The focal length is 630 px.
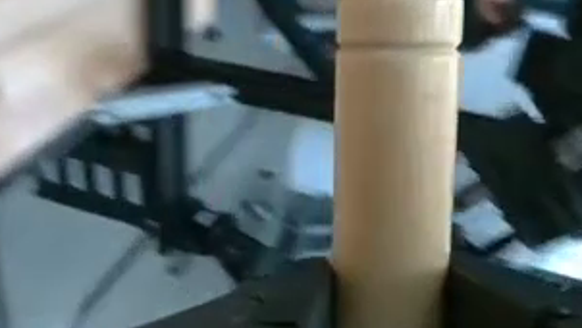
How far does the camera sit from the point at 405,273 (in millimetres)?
91

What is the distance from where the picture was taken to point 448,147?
0.299 feet

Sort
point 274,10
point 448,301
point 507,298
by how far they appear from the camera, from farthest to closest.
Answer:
point 274,10 → point 448,301 → point 507,298

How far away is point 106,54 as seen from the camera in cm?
65.2

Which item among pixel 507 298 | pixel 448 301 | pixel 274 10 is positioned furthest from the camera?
pixel 274 10

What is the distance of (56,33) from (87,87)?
7.8 cm

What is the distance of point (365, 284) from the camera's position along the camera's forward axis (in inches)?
3.63

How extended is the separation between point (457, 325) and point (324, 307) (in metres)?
0.02

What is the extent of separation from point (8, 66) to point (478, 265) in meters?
0.50

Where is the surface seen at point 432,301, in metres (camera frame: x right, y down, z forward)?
(0.021, 0.021, 0.093)

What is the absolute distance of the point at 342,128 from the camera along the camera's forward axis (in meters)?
0.09

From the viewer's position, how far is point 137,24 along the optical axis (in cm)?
69.9

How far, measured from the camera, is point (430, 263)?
0.09 meters

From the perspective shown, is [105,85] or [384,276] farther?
[105,85]

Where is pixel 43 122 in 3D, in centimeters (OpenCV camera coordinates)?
(-22.4, -3.7, 57.4)

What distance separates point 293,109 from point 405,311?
0.61 metres

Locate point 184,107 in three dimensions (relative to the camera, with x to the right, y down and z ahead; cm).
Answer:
(-11.9, -6.3, 70.5)

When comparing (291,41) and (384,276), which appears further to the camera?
(291,41)

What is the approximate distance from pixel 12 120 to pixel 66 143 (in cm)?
9.0

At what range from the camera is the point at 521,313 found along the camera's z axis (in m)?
0.07

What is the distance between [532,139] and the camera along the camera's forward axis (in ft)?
0.84

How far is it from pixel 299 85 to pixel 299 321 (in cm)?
63.4
